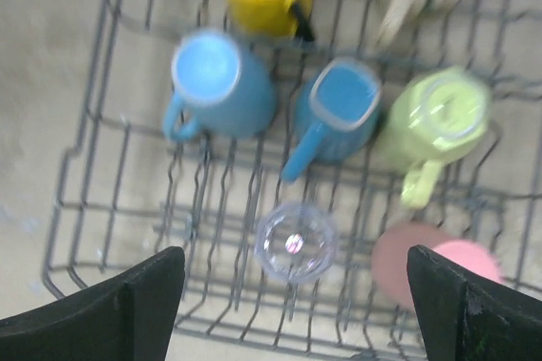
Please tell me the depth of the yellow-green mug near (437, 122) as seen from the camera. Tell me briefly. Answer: That's 0.283 metres.
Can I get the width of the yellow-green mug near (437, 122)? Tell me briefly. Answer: Best guess: 0.070 metres.
